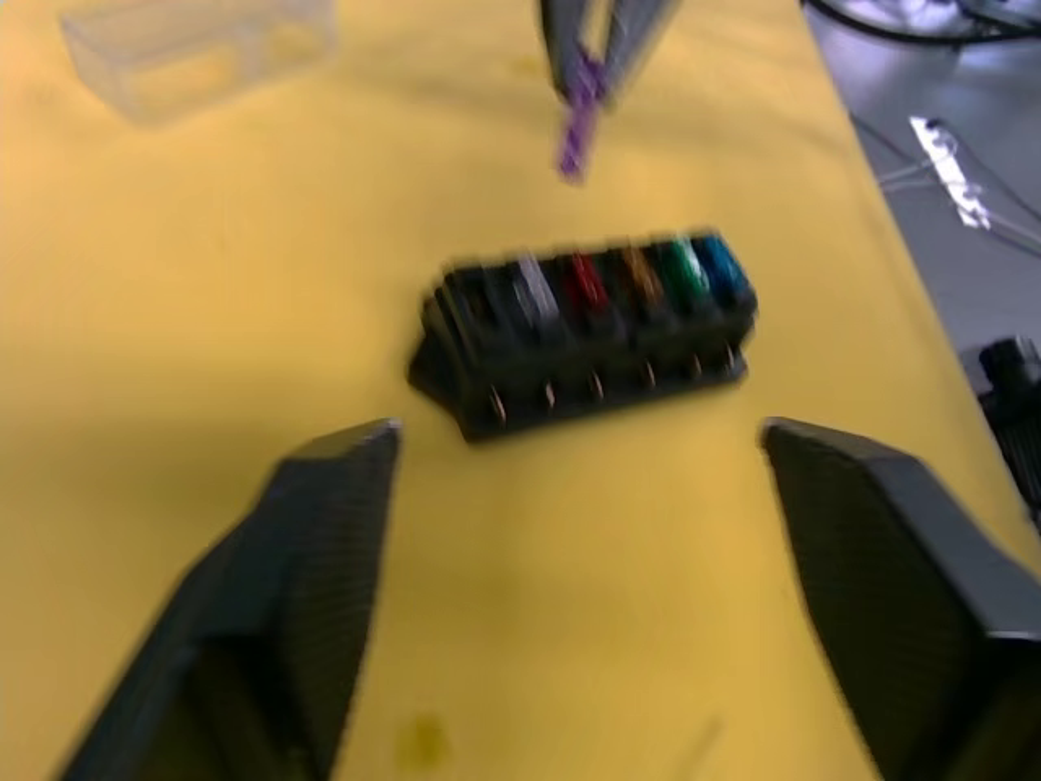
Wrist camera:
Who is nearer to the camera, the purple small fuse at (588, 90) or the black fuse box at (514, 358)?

Between the purple small fuse at (588, 90) and the black fuse box at (514, 358), the lens is nearest to the purple small fuse.

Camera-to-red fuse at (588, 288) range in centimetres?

The red fuse at (588, 288) appears at a camera distance of 16.9 centimetres.

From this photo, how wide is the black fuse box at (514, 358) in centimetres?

The true width of the black fuse box at (514, 358) is 4.5 centimetres.

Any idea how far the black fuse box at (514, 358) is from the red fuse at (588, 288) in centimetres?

The red fuse at (588, 288) lies at a distance from the black fuse box at (514, 358) of about 2.9 centimetres.

